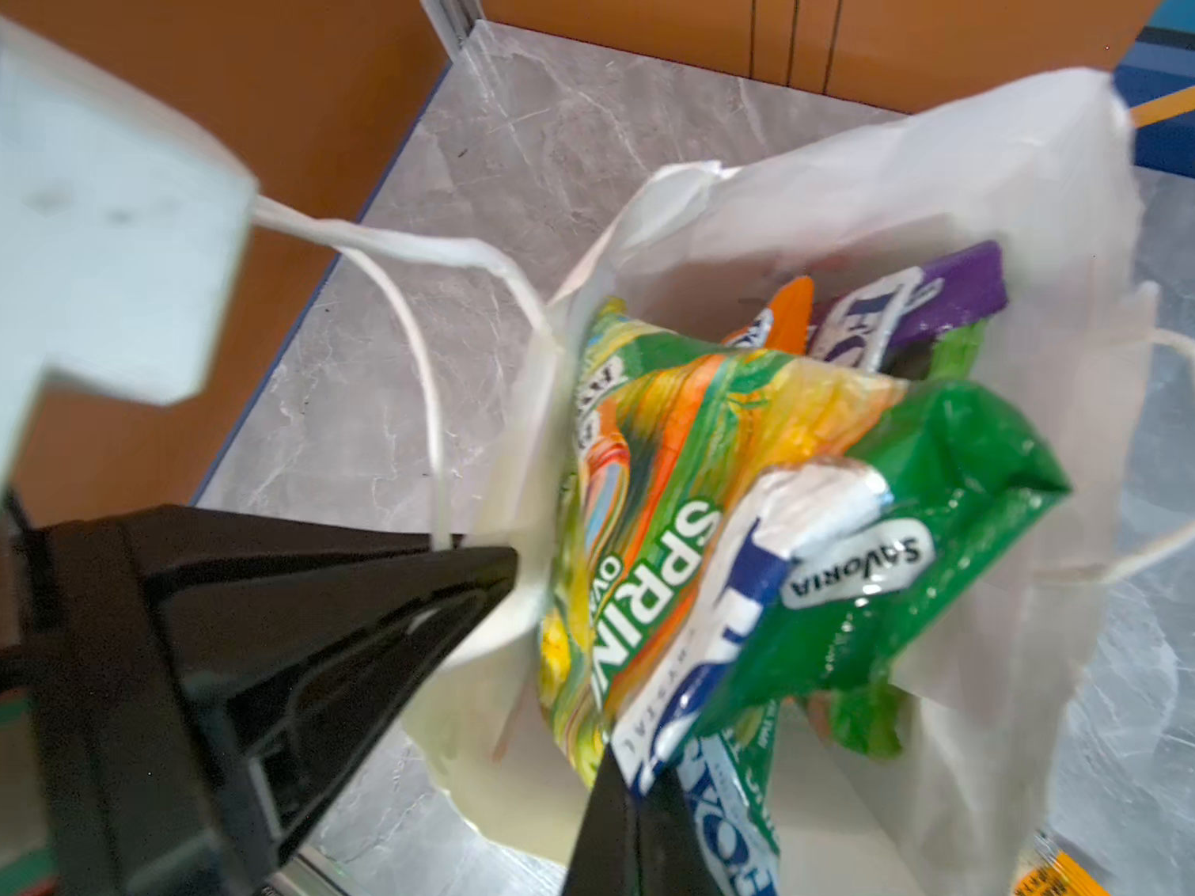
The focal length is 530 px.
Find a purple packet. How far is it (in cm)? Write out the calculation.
Position in the image: (915, 305)
Opposite edges: (891, 274), (923, 341)
Apparent size = sqrt((923 - 891)^2 + (341 - 274)^2) = 74 px
Real size: about 2.3 cm
Depth = focal length * real size / apparent size = 530 * 2.3 / 74 = 16.5 cm
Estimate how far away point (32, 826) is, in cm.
6.4
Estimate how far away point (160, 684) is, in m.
0.080
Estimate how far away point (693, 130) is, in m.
0.497
